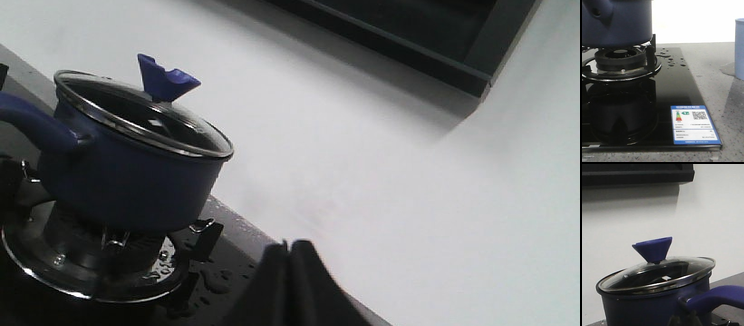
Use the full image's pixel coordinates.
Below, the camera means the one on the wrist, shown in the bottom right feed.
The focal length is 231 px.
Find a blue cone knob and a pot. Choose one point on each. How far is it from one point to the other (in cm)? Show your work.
Blue cone knob: pixel (653, 248), depth: about 31.8 cm
Pot: pixel (646, 310), depth: about 27.1 cm
Gap in the image plane: about 7.6 cm
Depth gap = 31.8 - 27.1 = 4.7 cm
Distance = sqrt(gap in the image plane^2 + depth gap^2) = sqrt(7.6^2 + 4.7^2) = 8.9 cm
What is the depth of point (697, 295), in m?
0.27
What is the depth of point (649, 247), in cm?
31.6
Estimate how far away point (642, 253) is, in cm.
32.1
